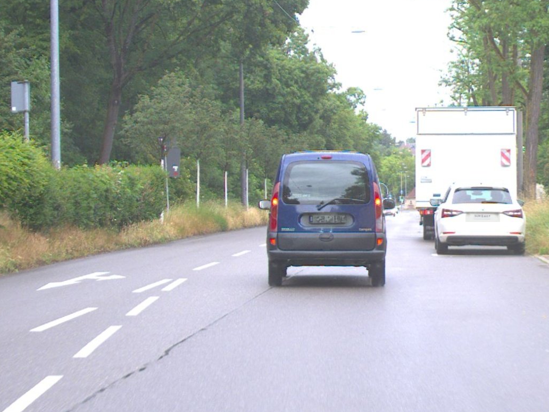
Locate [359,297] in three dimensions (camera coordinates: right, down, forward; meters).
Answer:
(1.10, 1.18, 23.58)

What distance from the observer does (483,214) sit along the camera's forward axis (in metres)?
36.2

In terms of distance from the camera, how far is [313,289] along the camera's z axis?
2423cm

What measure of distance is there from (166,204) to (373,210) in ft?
83.8

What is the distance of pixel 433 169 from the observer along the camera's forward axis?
4575 centimetres

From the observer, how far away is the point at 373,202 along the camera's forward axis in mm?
23729

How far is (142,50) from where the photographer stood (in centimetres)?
8020

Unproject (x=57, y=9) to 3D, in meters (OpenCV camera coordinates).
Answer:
(-8.70, -7.83, 73.44)

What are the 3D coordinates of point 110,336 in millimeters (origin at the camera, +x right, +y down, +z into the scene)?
(-1519, 1200, 16961)

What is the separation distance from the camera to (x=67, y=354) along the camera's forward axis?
1555cm

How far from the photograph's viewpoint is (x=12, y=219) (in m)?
32.5

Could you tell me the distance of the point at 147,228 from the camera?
1835 inches

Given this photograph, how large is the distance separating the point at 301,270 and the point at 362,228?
115 centimetres

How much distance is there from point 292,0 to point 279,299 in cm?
5778

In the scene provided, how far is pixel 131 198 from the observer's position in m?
44.2

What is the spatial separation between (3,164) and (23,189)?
1410mm
